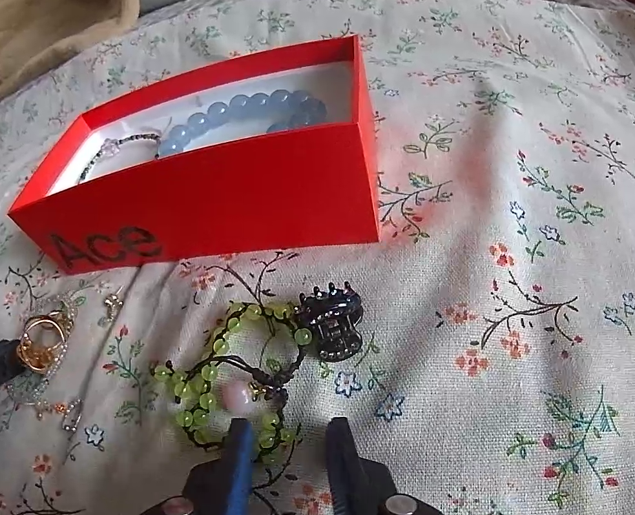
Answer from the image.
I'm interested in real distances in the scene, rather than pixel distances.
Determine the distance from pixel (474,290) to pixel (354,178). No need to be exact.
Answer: 6 centimeters
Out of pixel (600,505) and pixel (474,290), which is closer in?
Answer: pixel (600,505)
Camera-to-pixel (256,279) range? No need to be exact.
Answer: 16 centimeters
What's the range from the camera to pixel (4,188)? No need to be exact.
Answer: 31 centimeters
